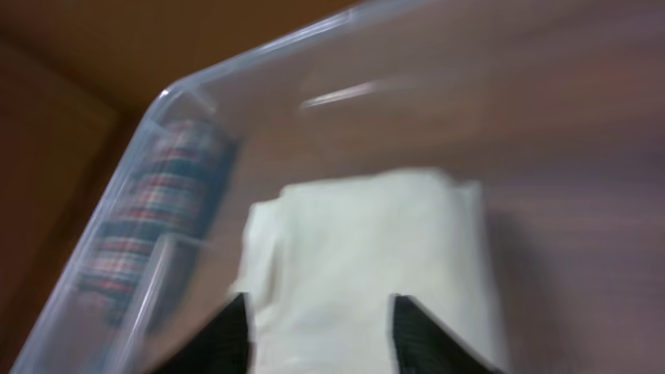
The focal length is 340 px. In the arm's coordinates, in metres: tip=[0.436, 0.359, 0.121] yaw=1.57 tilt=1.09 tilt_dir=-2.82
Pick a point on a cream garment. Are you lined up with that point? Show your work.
Cream garment: pixel (358, 239)
Where the gripper would land, going straight down: (450, 354)
Error right in the picture ≈ -0.017 m
Error up in the picture ≈ 0.047 m
Picture right, in the arm's axes = (cos(yaw), sin(yaw)) = (cos(1.57), sin(1.57)) = (0.001, 1.000)
Picture up, in the arm's axes = (-sin(yaw), cos(yaw)) = (-1.000, 0.001)
Move = error right × picture right + error up × picture up = -0.017 × (0.001, 1.000) + 0.047 × (-1.000, 0.001) = (-0.047, -0.017) m
Goal = tip + move = (0.436, 0.359) + (-0.047, -0.017) = (0.389, 0.342) m
Distance to move = √((-0.047)² + (-0.017)²) = 0.050 m
Lined up (within 0.02 m)? 0.050 ≥ 0.02, so no
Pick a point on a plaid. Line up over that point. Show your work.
Plaid: pixel (158, 208)
Where the gripper would land, going straight down: (450, 354)
Error right in the picture ≈ -0.148 m
Error up in the picture ≈ 0.086 m
Picture right, in the arm's axes = (cos(yaw), sin(yaw)) = (cos(1.57), sin(1.57)) = (0.001, 1.000)
Picture up, in the arm's axes = (-sin(yaw), cos(yaw)) = (-1.000, 0.001)
Move = error right × picture right + error up × picture up = -0.148 × (0.001, 1.000) + 0.086 × (-1.000, 0.001) = (-0.086, -0.148) m
Goal = tip + move = (0.436, 0.359) + (-0.086, -0.148) = (0.350, 0.211) m
Distance to move = √((-0.086)² + (-0.148)²) = 0.171 m
Lined up before the move (within 0.02 m)? 0.171 ≥ 0.02, so no
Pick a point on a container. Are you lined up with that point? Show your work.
Container: pixel (504, 91)
Where the gripper would land, going straight down: (450, 354)
Error right in the picture ≈ 0.073 m
Error up in the picture ≈ 0.172 m
Picture right, in the arm's axes = (cos(yaw), sin(yaw)) = (cos(1.57), sin(1.57)) = (0.001, 1.000)
Picture up, in the arm's axes = (-sin(yaw), cos(yaw)) = (-1.000, 0.001)
Move = error right × picture right + error up × picture up = 0.073 × (0.001, 1.000) + 0.172 × (-1.000, 0.001) = (-0.172, 0.073) m
Goal = tip + move = (0.436, 0.359) + (-0.172, 0.073) = (0.264, 0.432) m
Distance to move = √((-0.172)² + 0.073²) = 0.187 m
Lined up (within 0.02 m)? 0.187 ≥ 0.02, so no
